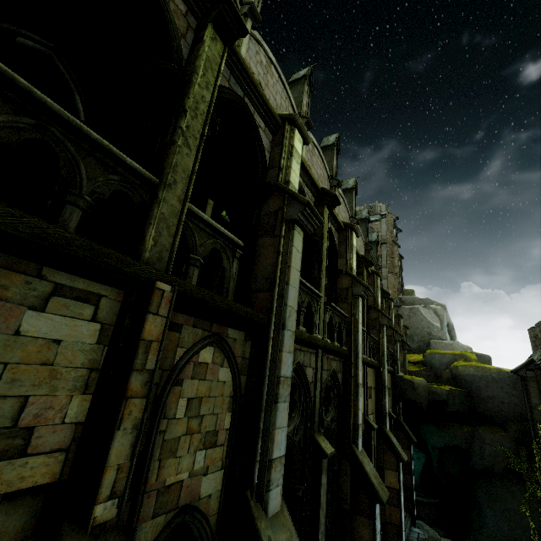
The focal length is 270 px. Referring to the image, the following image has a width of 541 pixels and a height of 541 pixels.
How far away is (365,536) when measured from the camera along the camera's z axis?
8086 mm

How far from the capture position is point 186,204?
3980 mm

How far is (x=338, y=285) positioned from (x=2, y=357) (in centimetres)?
1041

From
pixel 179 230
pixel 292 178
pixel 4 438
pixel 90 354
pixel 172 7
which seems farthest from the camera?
pixel 292 178

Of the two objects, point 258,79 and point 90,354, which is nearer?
point 90,354

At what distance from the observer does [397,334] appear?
20.3m

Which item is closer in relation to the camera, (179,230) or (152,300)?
(152,300)

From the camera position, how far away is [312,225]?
6453 millimetres

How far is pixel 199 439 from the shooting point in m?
4.00

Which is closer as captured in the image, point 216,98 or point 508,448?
point 216,98

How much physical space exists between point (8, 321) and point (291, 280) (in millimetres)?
4362

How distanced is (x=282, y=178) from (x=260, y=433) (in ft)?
18.0

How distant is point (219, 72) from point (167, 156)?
2360mm

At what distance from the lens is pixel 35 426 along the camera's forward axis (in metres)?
2.38

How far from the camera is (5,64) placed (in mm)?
4895

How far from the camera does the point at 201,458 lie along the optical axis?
4.00 metres

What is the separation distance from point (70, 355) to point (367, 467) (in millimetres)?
9717

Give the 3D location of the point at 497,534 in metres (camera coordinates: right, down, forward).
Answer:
(13.91, 16.19, 16.58)

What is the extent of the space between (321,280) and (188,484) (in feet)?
20.4

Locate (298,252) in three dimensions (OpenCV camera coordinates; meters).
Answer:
(0.65, -0.42, 6.20)

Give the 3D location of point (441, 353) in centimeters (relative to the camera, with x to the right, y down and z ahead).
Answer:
(1582, 770, 2500)

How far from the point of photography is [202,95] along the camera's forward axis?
453 centimetres

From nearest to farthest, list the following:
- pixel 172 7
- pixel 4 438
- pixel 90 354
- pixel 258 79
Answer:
pixel 4 438 → pixel 90 354 → pixel 172 7 → pixel 258 79
